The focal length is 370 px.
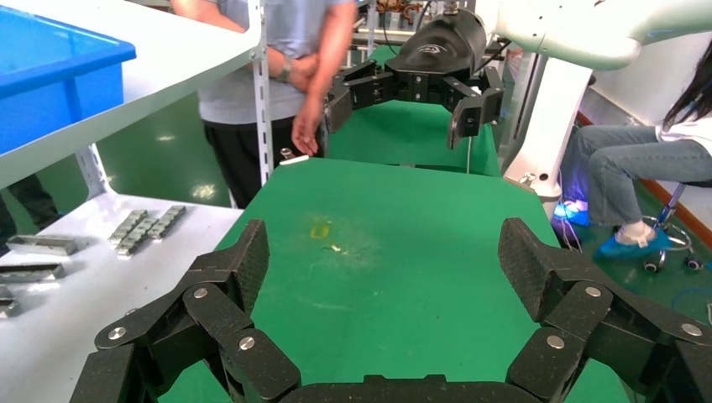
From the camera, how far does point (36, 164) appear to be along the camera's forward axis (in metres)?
0.30

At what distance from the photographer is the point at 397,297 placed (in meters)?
0.55

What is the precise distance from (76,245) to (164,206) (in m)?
0.20

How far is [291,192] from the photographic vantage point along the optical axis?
790 mm

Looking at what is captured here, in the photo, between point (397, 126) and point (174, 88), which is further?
point (397, 126)

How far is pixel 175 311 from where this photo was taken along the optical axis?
104 mm

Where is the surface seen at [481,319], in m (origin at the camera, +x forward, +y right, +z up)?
(0.521, 0.178, -0.162)

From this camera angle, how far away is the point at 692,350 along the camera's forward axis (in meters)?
0.08

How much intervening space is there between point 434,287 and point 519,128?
5.593ft

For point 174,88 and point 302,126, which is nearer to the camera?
point 174,88

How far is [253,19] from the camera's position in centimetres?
62.0

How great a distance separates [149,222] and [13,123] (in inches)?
24.74

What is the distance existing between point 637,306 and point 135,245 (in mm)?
905

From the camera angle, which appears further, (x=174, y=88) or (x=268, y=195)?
(x=268, y=195)

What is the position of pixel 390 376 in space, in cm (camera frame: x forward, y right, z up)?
(43.7, 4.0, -20.5)

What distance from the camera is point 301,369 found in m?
0.44

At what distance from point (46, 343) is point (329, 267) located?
18.91 inches

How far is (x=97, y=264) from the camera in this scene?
2.486 feet

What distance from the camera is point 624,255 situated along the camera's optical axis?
1893mm

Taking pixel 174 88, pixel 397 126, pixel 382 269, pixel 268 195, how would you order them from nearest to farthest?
pixel 174 88
pixel 382 269
pixel 268 195
pixel 397 126

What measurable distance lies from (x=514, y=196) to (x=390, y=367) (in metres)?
0.55

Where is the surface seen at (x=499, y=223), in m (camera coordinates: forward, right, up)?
(0.734, 0.286, -0.036)

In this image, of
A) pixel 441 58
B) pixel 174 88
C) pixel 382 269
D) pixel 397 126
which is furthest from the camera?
pixel 397 126
